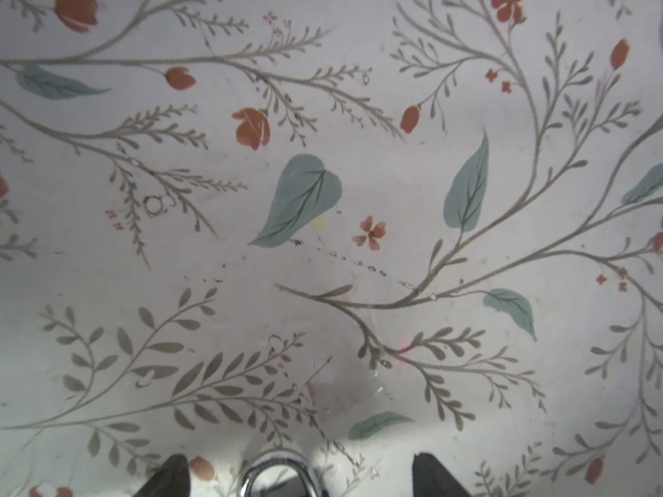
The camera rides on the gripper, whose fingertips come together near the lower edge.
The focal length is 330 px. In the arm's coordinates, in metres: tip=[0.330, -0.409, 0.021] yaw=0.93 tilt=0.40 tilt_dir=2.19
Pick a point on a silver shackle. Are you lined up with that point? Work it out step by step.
Silver shackle: pixel (271, 458)
Going straight down, the gripper lands at: (294, 437)
Error right in the picture ≈ -0.007 m
Error up in the picture ≈ -0.007 m
Picture right, in the arm's axes = (cos(yaw), sin(yaw)) = (cos(0.93), sin(0.93)) = (0.598, 0.802)
Picture up, in the arm's axes = (-sin(yaw), cos(yaw)) = (-0.802, 0.598)
Move = error right × picture right + error up × picture up = -0.007 × (0.598, 0.802) + (-0.007) × (-0.802, 0.598) = (0.001, -0.010) m
New position = tip + move = (0.330, -0.409) + (0.001, -0.010) = (0.331, -0.419) m
Distance to move = √(0.001² + (-0.010)²) = 0.010 m
Lined up (within 0.02 m)? 0.010 < 0.02, so yes
